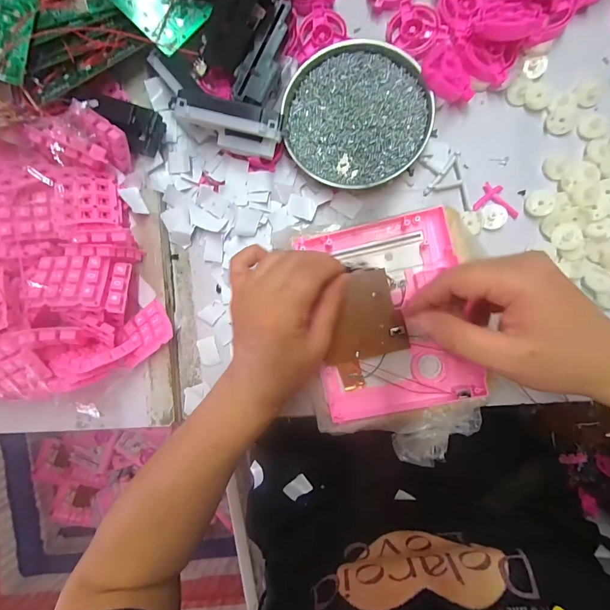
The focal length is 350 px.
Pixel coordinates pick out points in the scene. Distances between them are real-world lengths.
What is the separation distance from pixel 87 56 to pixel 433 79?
328 mm

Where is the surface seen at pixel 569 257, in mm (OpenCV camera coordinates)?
(238, -43, 316)

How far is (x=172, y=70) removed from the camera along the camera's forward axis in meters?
0.328

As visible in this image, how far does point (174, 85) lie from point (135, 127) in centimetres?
5.5

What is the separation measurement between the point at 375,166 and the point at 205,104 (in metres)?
0.179

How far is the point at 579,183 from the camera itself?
0.309 metres

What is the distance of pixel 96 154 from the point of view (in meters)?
0.317

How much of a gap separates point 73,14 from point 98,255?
0.746 feet

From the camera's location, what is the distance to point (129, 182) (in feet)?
1.174

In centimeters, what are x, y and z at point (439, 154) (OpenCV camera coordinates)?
(12.8, -14.4, 33.3)

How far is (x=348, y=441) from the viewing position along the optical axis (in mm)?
427

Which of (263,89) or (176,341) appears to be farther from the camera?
(176,341)

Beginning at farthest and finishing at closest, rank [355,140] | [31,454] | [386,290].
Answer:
[31,454], [355,140], [386,290]

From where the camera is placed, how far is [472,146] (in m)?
0.332

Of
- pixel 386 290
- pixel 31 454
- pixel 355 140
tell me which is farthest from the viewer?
pixel 31 454

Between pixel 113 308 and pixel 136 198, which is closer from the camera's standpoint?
pixel 113 308

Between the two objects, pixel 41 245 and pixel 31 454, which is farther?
pixel 31 454

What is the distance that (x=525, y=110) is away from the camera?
32.4cm

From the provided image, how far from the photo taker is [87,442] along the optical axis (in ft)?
3.351

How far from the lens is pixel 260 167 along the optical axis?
34.7cm

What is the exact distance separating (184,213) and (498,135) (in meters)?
0.315

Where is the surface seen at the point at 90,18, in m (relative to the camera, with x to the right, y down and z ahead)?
(-0.200, -0.266, 0.318)

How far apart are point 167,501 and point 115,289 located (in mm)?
184
